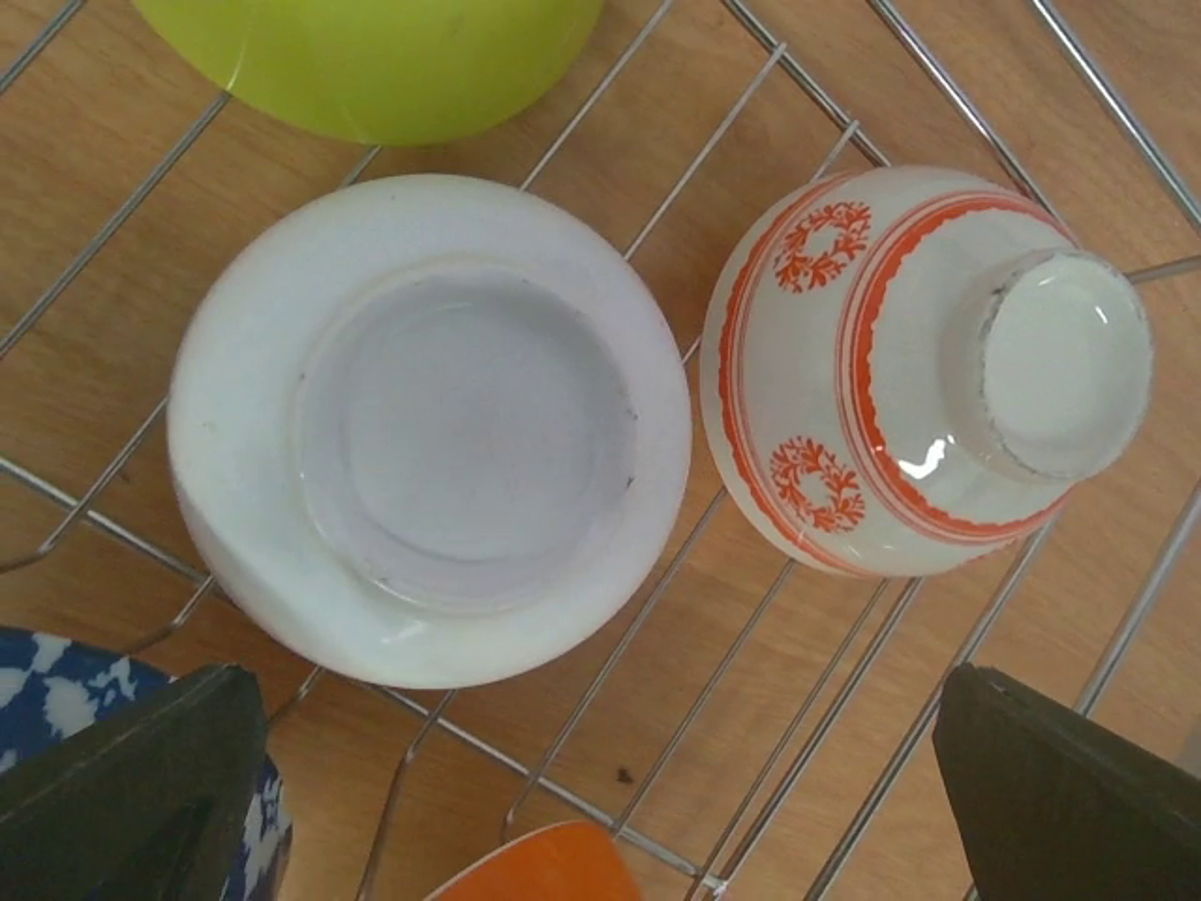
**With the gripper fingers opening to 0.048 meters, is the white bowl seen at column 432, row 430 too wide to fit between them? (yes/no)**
Yes.

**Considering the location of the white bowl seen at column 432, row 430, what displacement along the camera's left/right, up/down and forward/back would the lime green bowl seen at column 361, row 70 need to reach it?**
Right by 0.018 meters; down by 0.069 meters; back by 0.017 meters.

